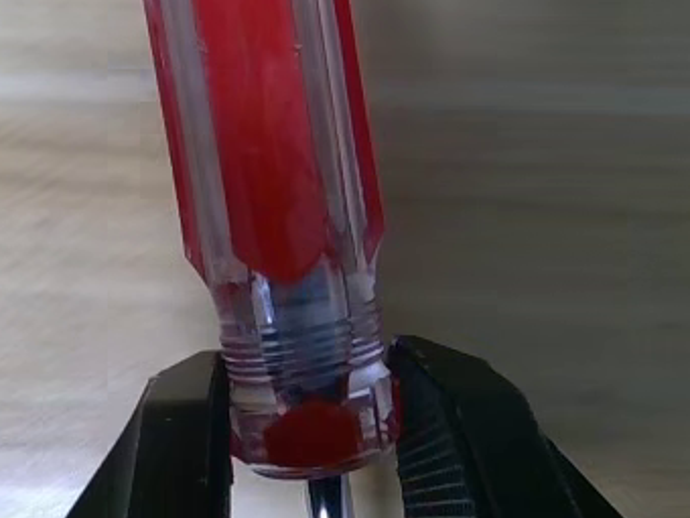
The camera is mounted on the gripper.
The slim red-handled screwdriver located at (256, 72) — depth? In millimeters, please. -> Estimated at 83 mm.
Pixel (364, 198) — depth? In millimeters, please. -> Estimated at 90 mm.
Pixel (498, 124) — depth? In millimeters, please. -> Estimated at 121 mm.
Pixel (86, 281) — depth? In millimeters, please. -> Estimated at 115 mm.
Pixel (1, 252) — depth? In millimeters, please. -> Estimated at 115 mm.
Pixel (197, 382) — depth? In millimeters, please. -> Estimated at 84 mm.
